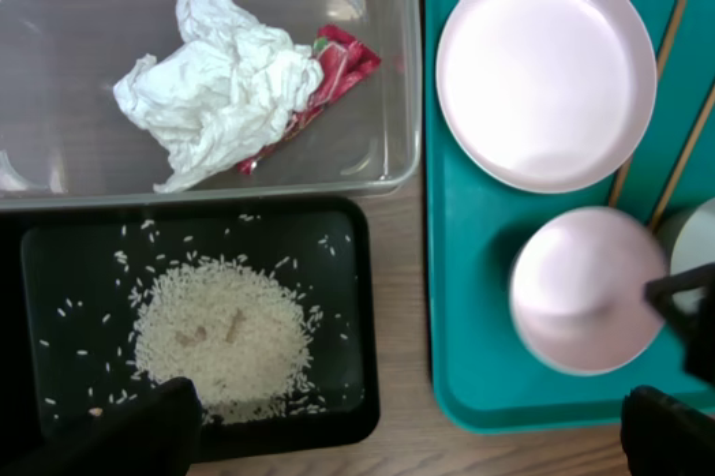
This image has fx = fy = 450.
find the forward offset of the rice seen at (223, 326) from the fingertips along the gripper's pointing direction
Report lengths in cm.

21.5 centimetres.

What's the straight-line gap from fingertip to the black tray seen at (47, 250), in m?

0.362 metres.

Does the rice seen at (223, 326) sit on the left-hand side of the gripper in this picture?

Yep.

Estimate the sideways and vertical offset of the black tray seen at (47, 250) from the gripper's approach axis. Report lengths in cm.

27.5 centimetres to the left / 7.5 centimetres down.

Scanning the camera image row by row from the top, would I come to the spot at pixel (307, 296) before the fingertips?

Yep.

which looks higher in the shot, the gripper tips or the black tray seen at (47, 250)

The black tray seen at (47, 250).

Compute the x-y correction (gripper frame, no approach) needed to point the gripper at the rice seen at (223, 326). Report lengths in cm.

15.0 centimetres to the left / 13.8 centimetres down.

